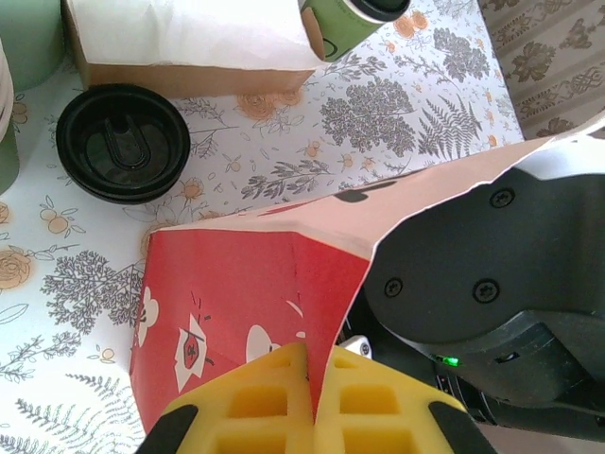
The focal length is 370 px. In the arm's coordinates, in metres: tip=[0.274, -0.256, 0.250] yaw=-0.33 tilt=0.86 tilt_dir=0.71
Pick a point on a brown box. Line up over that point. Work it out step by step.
Brown box: pixel (171, 80)
Going straight down, the gripper lands at: (161, 337)
Error right in the picture ≈ -0.015 m, after correcting for the viewing angle (in raw pixels, the point is right of the landing spot)
Error up in the picture ≈ 0.205 m
Picture right, in the arm's axes = (cos(yaw), sin(yaw)) = (cos(-0.33), sin(-0.33)) = (0.946, -0.324)
Picture up, in the arm's axes = (-sin(yaw), cos(yaw)) = (0.324, 0.946)
Move = error right * picture right + error up * picture up = -0.015 * (0.946, -0.324) + 0.205 * (0.324, 0.946) = (0.052, 0.199) m
New position = tip + move = (0.274, -0.256) + (0.052, 0.199) = (0.326, -0.057) m
Length of the move = sqrt(0.052^2 + 0.199^2) = 0.206 m
Already lined up (within 0.02 m)? 0.206 >= 0.02, so no
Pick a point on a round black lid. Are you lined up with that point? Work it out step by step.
Round black lid: pixel (123, 136)
Going straight down, the gripper lands at: (161, 337)
Error right in the picture ≈ -0.045 m
Error up in the picture ≈ 0.153 m
Picture right, in the arm's axes = (cos(yaw), sin(yaw)) = (cos(-0.33), sin(-0.33)) = (0.946, -0.324)
Picture up, in the arm's axes = (-sin(yaw), cos(yaw)) = (0.324, 0.946)
Move = error right * picture right + error up * picture up = -0.045 * (0.946, -0.324) + 0.153 * (0.324, 0.946) = (0.007, 0.159) m
New position = tip + move = (0.274, -0.256) + (0.007, 0.159) = (0.281, -0.097) m
Length of the move = sqrt(0.007^2 + 0.159^2) = 0.159 m
Lined up (within 0.02 m)? 0.159 >= 0.02, so no
